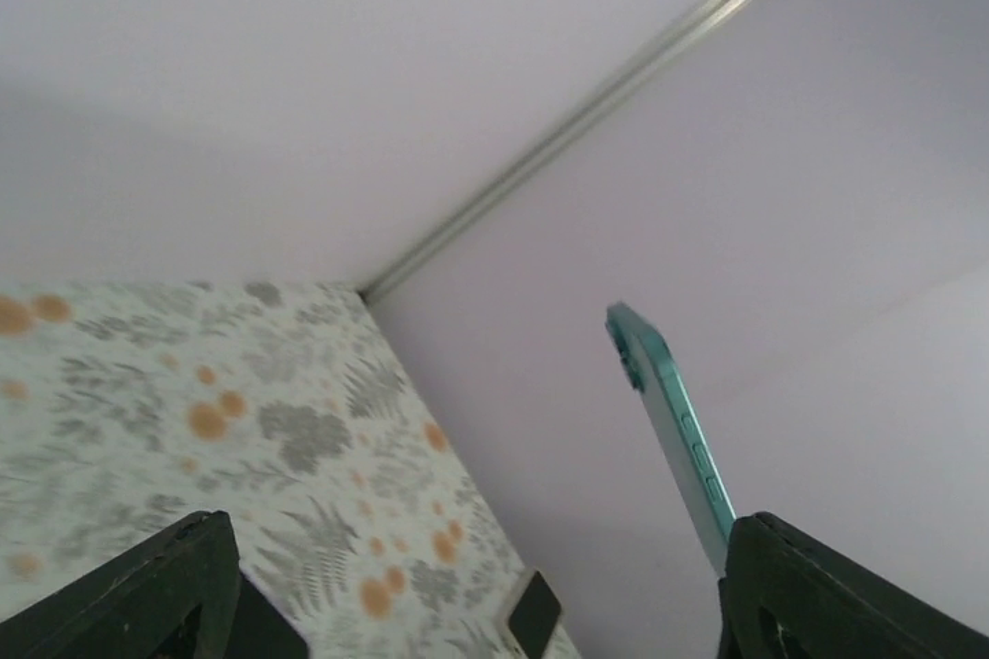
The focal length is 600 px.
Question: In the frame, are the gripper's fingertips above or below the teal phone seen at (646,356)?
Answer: Below

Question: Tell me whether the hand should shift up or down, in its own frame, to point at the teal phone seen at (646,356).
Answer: Down

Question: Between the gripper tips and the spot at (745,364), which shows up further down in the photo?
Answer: The gripper tips

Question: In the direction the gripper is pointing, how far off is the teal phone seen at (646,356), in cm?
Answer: 11.2 cm

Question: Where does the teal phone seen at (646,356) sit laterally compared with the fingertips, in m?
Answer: Right 0.057 m

